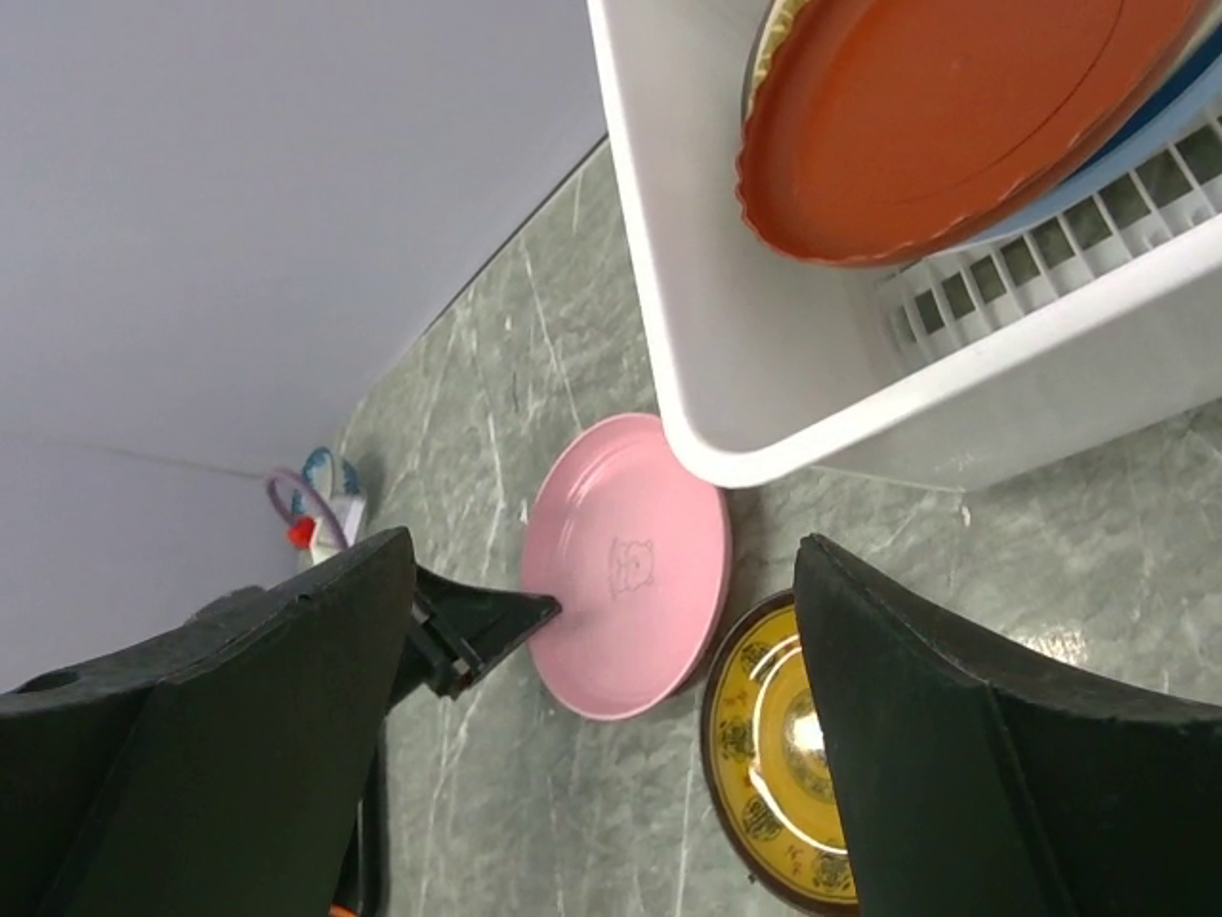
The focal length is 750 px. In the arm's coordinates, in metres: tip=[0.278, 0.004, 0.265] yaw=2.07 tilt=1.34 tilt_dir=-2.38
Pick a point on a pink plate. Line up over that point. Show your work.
Pink plate: at (625, 533)
Going straight down, the gripper lands at: (1077, 641)
Offset right in the image: about -0.269 m
Offset up in the image: about 0.093 m
Image right, in the arm's axes = (cos(yaw), sin(yaw)) = (cos(2.07), sin(2.07)) = (-0.479, 0.878)
Image up, in the arm's axes = (-sin(yaw), cos(yaw)) = (-0.878, -0.479)
Move = offset right * image right + offset up * image up = -0.269 * (-0.479, 0.878) + 0.093 * (-0.878, -0.479) = (0.047, -0.281) m
Target = tip + move = (0.278, 0.004) + (0.047, -0.281) = (0.325, -0.277) m
Length of the move = sqrt(0.047^2 + (-0.281)^2) = 0.285 m
Lined up to begin with (within 0.02 m)? 0.285 >= 0.02, so no
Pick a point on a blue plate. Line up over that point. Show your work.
Blue plate: at (1194, 85)
Going straight down, the gripper lands at: (1077, 641)
Offset right in the image: about 0.097 m
Offset up in the image: about 0.148 m
Image right, in the arm's axes = (cos(yaw), sin(yaw)) = (cos(2.07), sin(2.07)) = (-0.479, 0.878)
Image up, in the arm's axes = (-sin(yaw), cos(yaw)) = (-0.878, -0.479)
Move = offset right * image right + offset up * image up = 0.097 * (-0.479, 0.878) + 0.148 * (-0.878, -0.479) = (-0.176, 0.014) m
Target = tip + move = (0.278, 0.004) + (-0.176, 0.014) = (0.102, 0.018) m
Length of the move = sqrt((-0.176)^2 + 0.014^2) = 0.177 m
Lined up to begin with (within 0.02 m)? 0.177 >= 0.02, so no
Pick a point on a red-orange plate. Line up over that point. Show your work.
Red-orange plate: at (909, 123)
Going straight down, the gripper lands at: (1077, 641)
Offset right in the image: about 0.020 m (as if seen from straight overhead; perspective puts the point's pixel left of the landing spot)
Offset up in the image: about 0.175 m
Image right, in the arm's axes = (cos(yaw), sin(yaw)) = (cos(2.07), sin(2.07)) = (-0.479, 0.878)
Image up, in the arm's axes = (-sin(yaw), cos(yaw)) = (-0.878, -0.479)
Move = offset right * image right + offset up * image up = 0.020 * (-0.479, 0.878) + 0.175 * (-0.878, -0.479) = (-0.163, -0.066) m
Target = tip + move = (0.278, 0.004) + (-0.163, -0.066) = (0.115, -0.062) m
Length of the move = sqrt((-0.163)^2 + (-0.066)^2) = 0.176 m
Lined up to begin with (within 0.02 m)? 0.176 >= 0.02, so no
